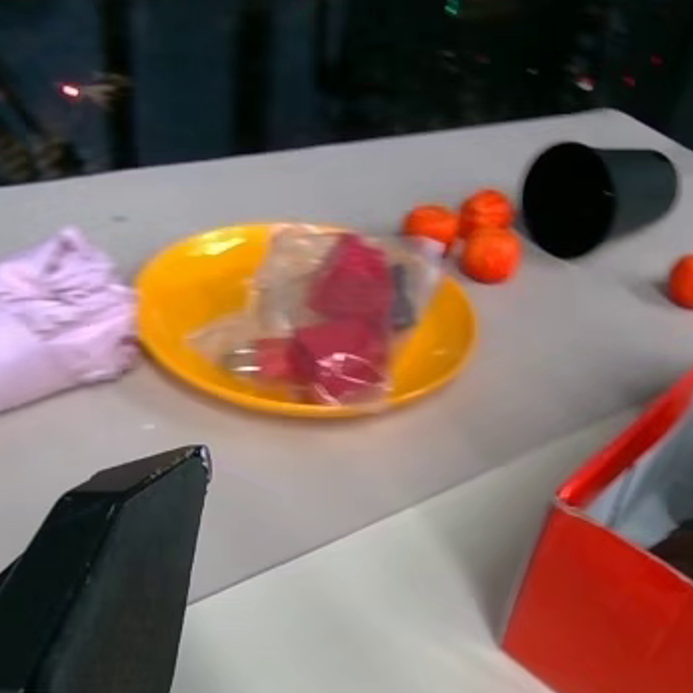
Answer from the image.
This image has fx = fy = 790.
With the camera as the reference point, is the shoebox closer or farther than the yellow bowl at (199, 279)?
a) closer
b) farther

a)

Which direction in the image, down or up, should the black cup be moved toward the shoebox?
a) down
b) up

a)

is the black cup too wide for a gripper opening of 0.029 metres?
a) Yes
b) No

a)

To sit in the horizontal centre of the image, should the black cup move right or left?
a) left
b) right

a)

